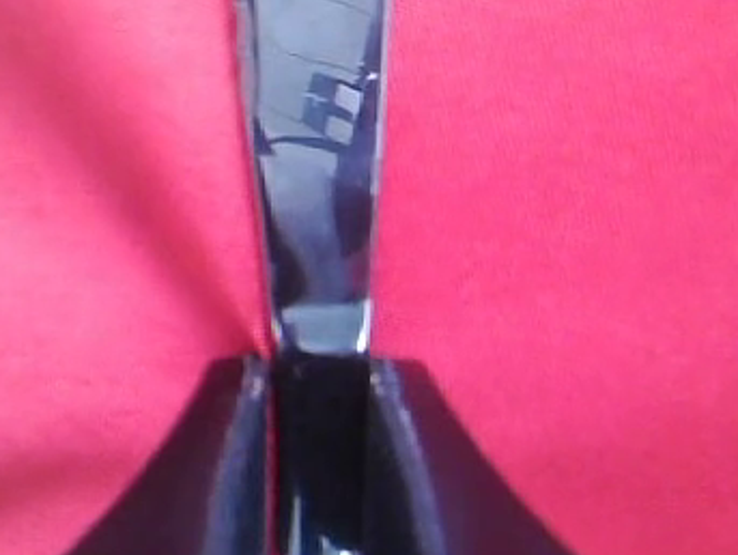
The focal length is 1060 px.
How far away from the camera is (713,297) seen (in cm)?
12.3

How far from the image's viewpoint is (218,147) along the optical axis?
0.373 ft

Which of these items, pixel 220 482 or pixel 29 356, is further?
pixel 29 356

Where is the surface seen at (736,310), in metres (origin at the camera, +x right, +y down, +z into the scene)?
(0.041, 0.003, 0.124)

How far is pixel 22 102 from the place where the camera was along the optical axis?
11.4 cm

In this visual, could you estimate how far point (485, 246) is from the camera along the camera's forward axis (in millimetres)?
120

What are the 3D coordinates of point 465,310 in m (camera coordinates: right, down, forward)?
(0.011, 0.004, 0.123)

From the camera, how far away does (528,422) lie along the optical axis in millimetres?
128

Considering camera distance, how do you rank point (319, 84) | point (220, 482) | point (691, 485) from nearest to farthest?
point (220, 482) < point (319, 84) < point (691, 485)

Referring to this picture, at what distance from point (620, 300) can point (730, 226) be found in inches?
0.57

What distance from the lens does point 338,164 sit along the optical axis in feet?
0.373

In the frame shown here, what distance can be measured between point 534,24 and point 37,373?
0.069m

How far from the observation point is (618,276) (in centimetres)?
12.2

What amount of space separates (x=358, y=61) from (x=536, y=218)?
2.7 cm

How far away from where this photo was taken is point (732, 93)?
0.115 meters

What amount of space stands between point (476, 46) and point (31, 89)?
1.92 inches

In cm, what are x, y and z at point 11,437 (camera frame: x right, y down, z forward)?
(-4.2, 1.9, 12.7)

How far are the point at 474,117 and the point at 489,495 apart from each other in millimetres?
43

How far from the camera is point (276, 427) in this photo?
0.100 meters

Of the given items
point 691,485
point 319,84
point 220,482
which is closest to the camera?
point 220,482

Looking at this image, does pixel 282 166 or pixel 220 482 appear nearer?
pixel 220 482

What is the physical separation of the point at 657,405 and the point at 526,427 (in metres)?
0.015
